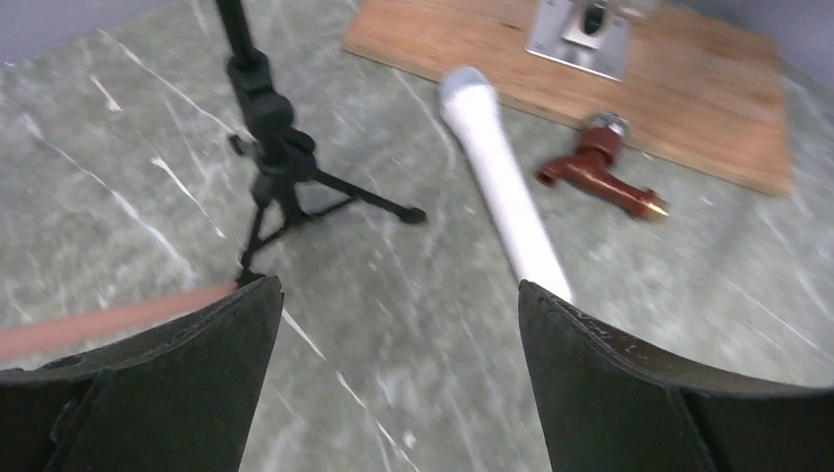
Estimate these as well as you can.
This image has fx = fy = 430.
Prompt: Which side should I shove the metal bracket from, left or right, so it slides out of the frame across the more distant side edge?
Response: Right

Prompt: Taking leftward in the camera view as positive, is the sideways position of the metal bracket minus that of the gripper negative or positive?
Response: Negative

Prompt: Reading the image line by line, starting at the top like a page of text, which of the white microphone or the metal bracket comes later?
Response: The white microphone

Prompt: If the image is read out row by row starting from the top, is the white microphone reached before the metal bracket?
Response: No

